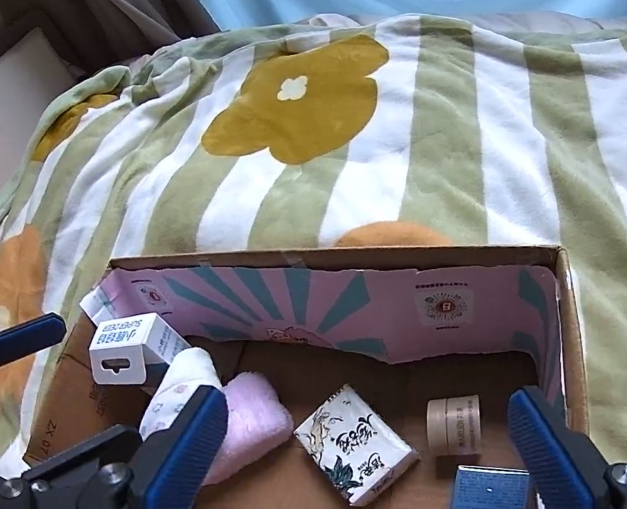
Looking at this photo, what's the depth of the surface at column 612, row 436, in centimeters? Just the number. 15
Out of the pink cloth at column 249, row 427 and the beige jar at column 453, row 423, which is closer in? beige jar
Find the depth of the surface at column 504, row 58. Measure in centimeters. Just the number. 39
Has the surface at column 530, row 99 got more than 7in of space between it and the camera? yes
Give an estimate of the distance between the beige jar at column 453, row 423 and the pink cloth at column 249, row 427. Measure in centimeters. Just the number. 12
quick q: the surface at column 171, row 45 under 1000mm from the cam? yes
